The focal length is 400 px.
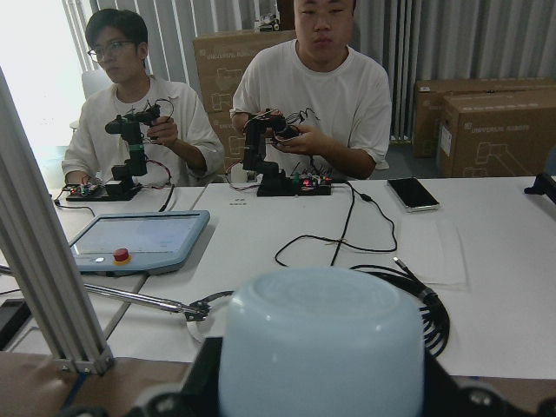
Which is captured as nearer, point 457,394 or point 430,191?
point 457,394

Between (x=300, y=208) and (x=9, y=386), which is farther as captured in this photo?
(x=300, y=208)

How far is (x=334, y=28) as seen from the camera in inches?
43.83

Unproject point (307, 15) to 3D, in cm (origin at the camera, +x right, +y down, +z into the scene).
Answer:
(7.3, -52.1, 108.8)

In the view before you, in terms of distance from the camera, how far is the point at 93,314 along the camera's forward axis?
48.9cm

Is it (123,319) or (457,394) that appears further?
(123,319)

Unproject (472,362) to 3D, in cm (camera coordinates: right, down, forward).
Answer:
(27.4, 22.0, 57.4)

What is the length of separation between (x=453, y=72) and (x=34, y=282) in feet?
10.634

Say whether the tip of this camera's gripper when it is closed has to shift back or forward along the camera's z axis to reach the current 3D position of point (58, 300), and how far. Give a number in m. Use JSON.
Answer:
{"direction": "forward", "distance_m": 0.295}

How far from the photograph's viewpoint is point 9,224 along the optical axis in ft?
1.340

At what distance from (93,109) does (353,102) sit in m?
0.932

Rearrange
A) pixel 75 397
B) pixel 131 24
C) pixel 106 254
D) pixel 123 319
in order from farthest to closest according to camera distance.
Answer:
pixel 131 24
pixel 106 254
pixel 123 319
pixel 75 397

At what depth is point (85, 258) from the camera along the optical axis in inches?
33.00

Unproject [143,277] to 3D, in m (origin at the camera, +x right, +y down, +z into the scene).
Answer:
(-0.272, 0.138, 0.809)

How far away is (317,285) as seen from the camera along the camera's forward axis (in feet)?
0.411

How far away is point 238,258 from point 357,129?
28.87 inches

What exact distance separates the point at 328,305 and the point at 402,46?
3240 mm

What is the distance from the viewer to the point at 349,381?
97mm

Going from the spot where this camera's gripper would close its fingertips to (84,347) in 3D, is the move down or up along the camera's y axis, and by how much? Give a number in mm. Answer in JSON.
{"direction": "down", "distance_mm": 110}

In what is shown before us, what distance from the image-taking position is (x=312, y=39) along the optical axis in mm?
1139

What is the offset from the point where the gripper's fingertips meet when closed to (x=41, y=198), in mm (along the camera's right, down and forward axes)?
(-250, -68, 242)

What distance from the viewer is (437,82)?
9.805 feet

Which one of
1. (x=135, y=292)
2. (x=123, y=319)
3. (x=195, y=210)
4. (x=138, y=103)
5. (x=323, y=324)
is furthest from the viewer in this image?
(x=138, y=103)

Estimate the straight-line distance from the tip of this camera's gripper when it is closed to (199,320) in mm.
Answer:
548

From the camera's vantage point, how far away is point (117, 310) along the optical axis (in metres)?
0.732

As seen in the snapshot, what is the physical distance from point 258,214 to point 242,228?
0.074 meters

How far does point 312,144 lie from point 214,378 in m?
1.167
